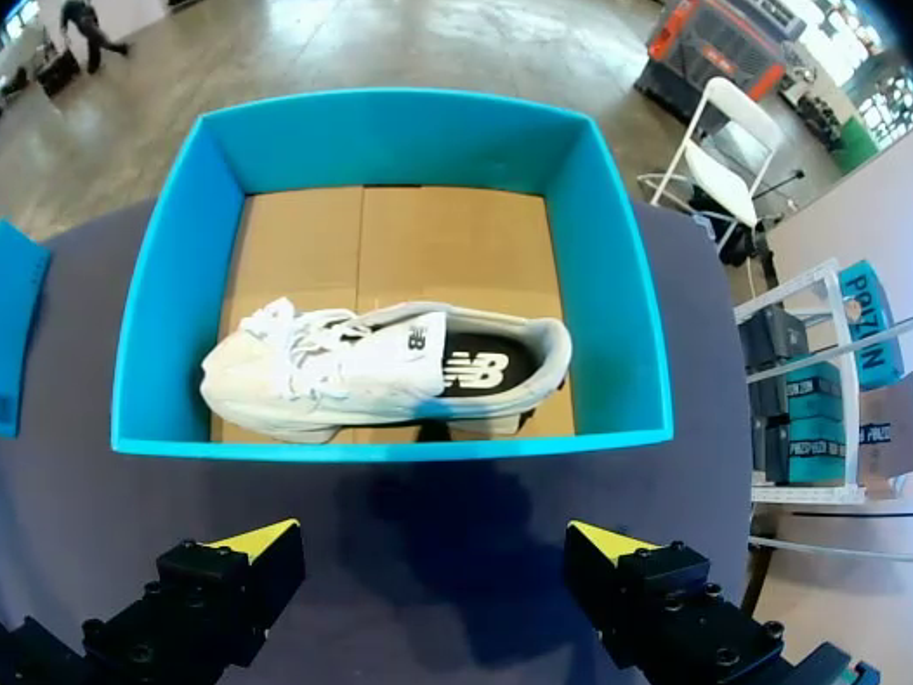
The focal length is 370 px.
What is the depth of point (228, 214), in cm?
30.7
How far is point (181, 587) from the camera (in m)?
0.06
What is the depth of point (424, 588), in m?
0.31
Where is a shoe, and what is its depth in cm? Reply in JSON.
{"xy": [375, 365], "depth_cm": 22.0}
